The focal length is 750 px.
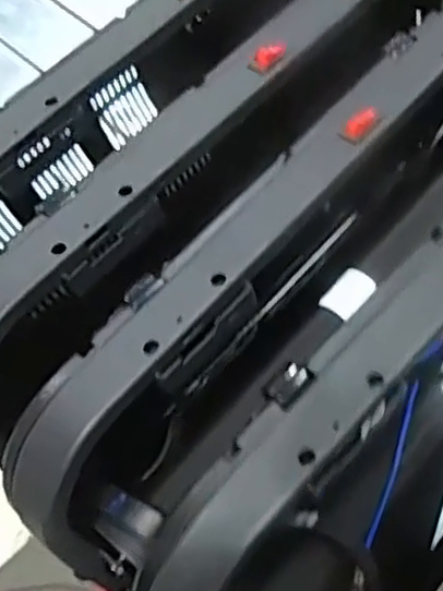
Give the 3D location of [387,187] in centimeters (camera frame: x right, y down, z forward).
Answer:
(12.7, -8.2, 55.6)

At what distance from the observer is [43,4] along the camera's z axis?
45.88 inches

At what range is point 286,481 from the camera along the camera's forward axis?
0.335 meters

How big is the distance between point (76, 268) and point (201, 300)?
7.8cm

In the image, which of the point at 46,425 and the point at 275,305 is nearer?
the point at 46,425

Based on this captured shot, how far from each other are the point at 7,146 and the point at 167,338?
0.570 ft

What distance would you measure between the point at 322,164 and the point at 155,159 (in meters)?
0.098

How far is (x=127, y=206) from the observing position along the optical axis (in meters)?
0.435

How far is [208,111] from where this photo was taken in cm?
46.8

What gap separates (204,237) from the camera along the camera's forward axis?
1.360ft

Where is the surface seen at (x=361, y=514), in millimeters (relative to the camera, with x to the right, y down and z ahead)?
(85, 131, 435)

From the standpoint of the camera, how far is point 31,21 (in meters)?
1.168

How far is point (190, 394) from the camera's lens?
493mm

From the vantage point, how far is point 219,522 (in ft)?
1.088

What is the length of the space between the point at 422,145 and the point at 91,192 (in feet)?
0.874

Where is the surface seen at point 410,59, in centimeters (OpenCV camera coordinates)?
(12.2, -15.0, 47.0)

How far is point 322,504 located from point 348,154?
20.8 centimetres

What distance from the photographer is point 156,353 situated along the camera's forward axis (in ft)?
1.251

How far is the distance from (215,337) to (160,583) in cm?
12.6
